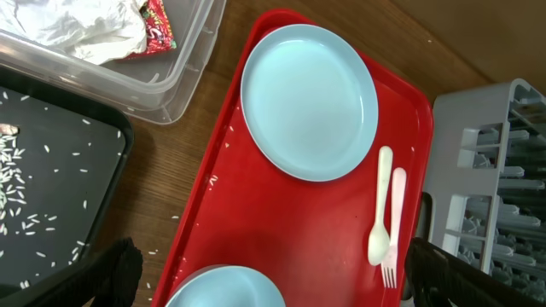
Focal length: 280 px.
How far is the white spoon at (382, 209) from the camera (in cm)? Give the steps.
Physical span ≈ 15.7 cm
Opposite edges: (376, 265), (390, 149)
Span in pixels = √((390 - 376)² + (265 - 149)²) = 117 px
Distance = focal length × physical span / span in pixels = 280 × 15.7 / 117 = 37.6 cm
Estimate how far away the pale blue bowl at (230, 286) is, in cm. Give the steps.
Physical span ≈ 8.8 cm
Opposite edges: (178, 286), (275, 286)
Span in pixels = 275 - 178 = 97 px
Distance = focal length × physical span / span in pixels = 280 × 8.8 / 97 = 25.4 cm
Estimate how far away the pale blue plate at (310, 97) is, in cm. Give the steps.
Physical span ≈ 18.7 cm
Opposite edges: (273, 31), (345, 173)
Span in pixels = √((345 - 273)² + (173 - 31)²) = 159 px
Distance = focal length × physical span / span in pixels = 280 × 18.7 / 159 = 32.9 cm
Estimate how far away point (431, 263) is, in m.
0.080
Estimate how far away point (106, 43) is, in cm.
24.0
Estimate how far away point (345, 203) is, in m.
0.352
